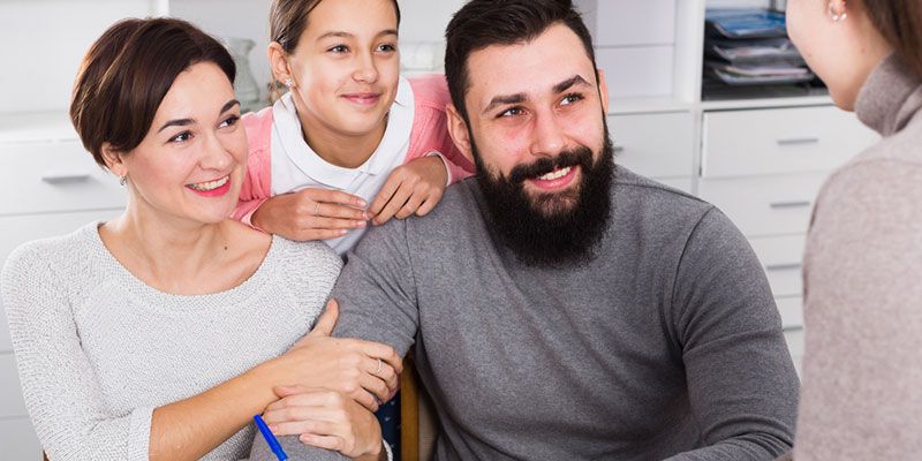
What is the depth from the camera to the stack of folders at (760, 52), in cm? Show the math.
Edge pixels: (706, 71), (811, 71)
Physical span across the line of sight ≈ 32.2 cm
Span in pixels = 811 - 706 = 105 px
Focal length ≈ 1060 px
Distance from the camera = focal length * physical span / span in pixels = 1060 * 32.2 / 105 = 325.1 cm
